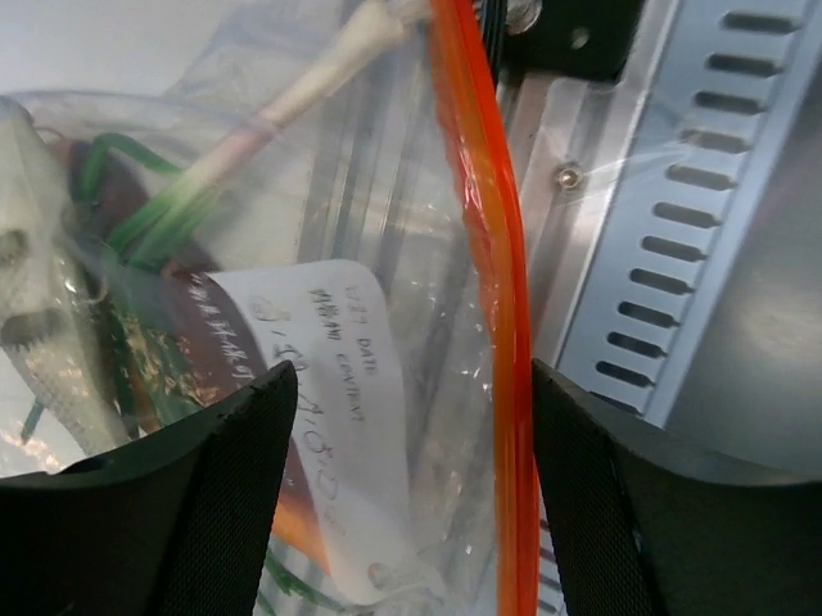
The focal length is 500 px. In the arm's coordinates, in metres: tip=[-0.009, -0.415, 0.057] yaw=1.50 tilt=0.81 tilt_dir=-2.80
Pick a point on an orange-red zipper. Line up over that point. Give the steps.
Orange-red zipper: at (498, 294)
Where the gripper would land: (405, 362)
Gap right in the picture ≈ 0.030 m
Gap up in the picture ≈ 0.022 m
Picture right, in the arm's axes = (cos(yaw), sin(yaw)) = (cos(1.50), sin(1.50)) = (0.071, 0.997)
Picture up, in the arm's axes = (-sin(yaw), cos(yaw)) = (-0.997, 0.071)
Move = gap right * picture right + gap up * picture up = 0.030 * (0.071, 0.997) + 0.022 * (-0.997, 0.071) = (-0.020, 0.031) m
New position = tip + move = (-0.009, -0.415) + (-0.020, 0.031) = (-0.029, -0.384) m
Distance to move = sqrt((-0.020)^2 + 0.031^2) = 0.037 m
Lined up already (within 0.02 m)? 0.037 >= 0.02, so no
